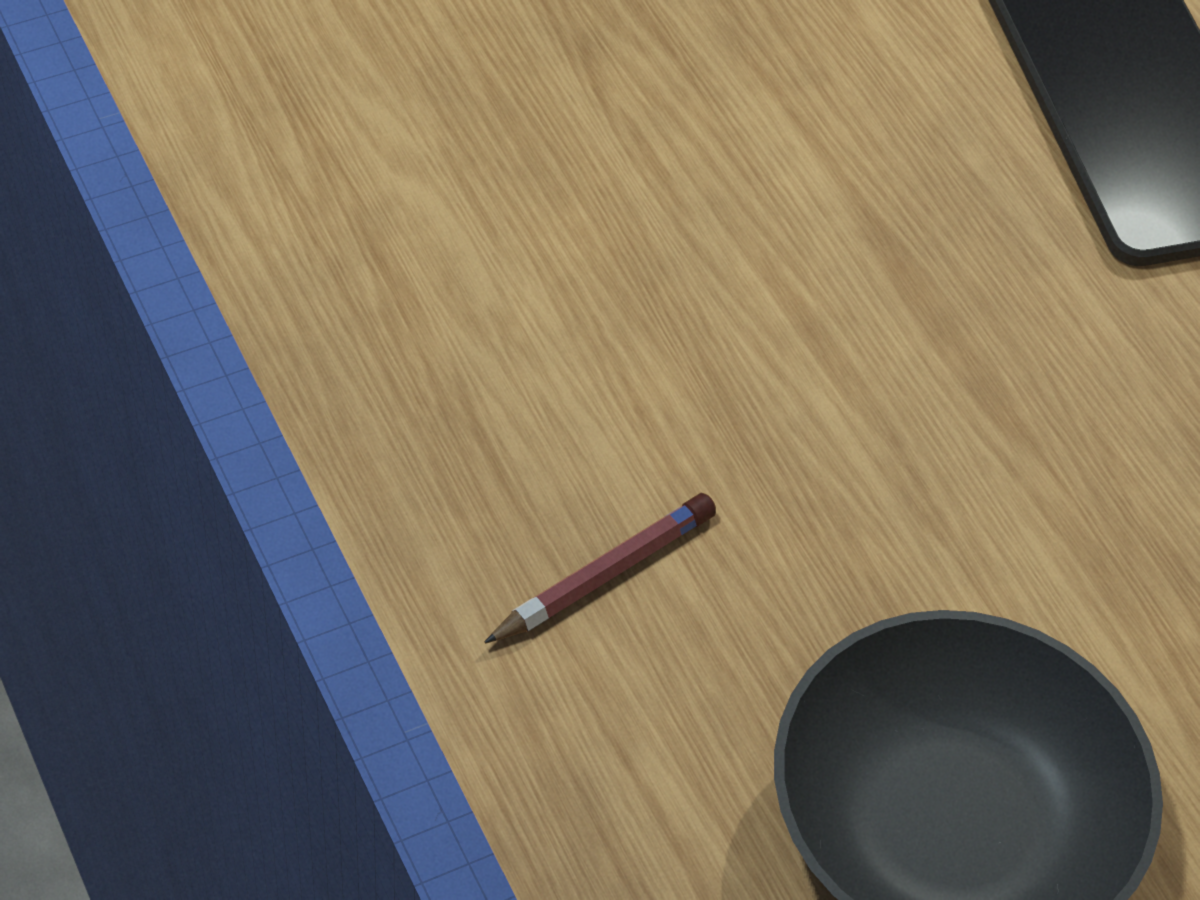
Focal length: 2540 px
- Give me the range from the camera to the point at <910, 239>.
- 88.7 centimetres.
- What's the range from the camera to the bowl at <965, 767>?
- 76.3 centimetres.
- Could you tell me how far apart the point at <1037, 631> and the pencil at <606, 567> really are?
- 13.3 centimetres.
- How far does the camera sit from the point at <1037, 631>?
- 76.5 centimetres.
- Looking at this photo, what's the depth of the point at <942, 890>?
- 73.9 centimetres.
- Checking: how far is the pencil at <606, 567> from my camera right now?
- 79.1 centimetres.
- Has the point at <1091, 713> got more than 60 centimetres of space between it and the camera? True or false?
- True.
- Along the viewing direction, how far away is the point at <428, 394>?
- 83.6 centimetres.
